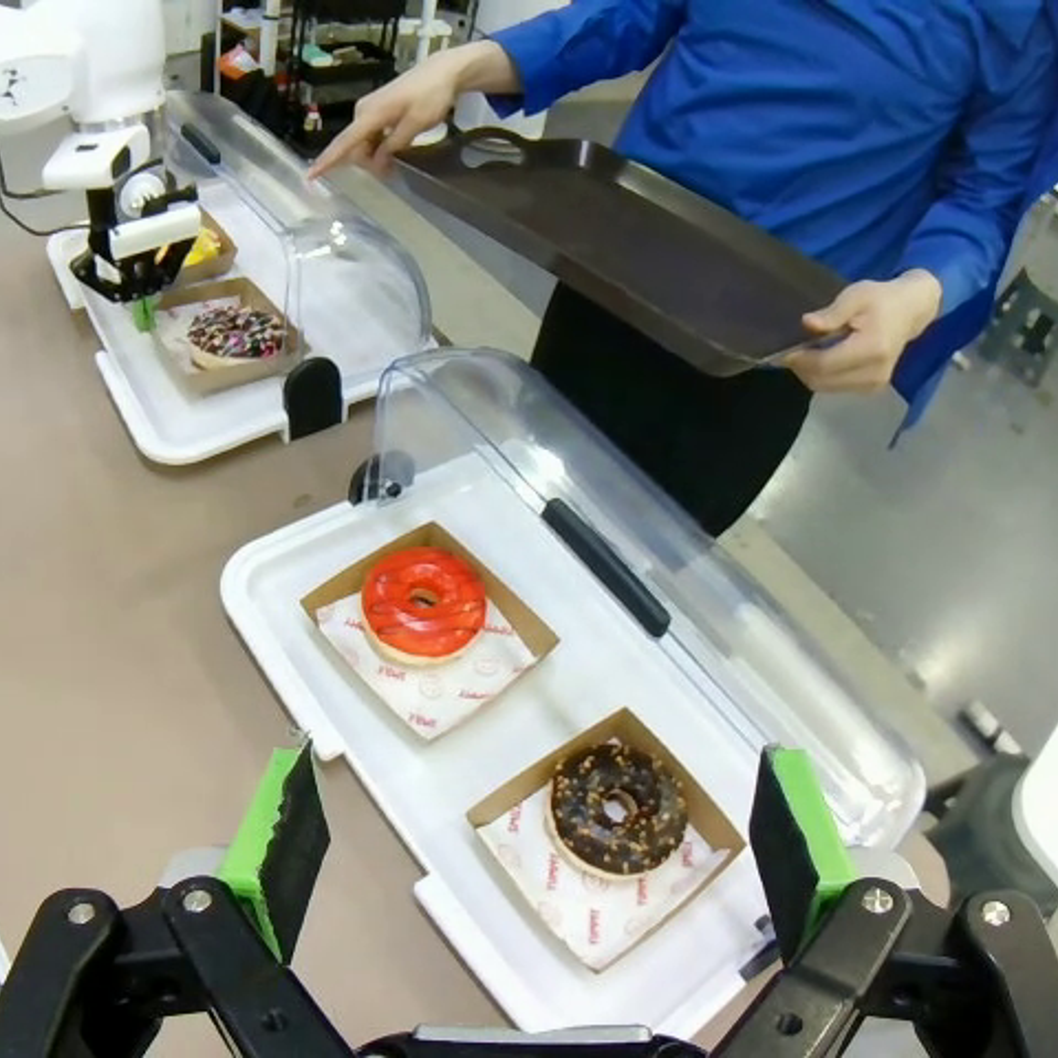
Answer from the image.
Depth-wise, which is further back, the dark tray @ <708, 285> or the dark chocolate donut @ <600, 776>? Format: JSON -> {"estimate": "dark tray"}
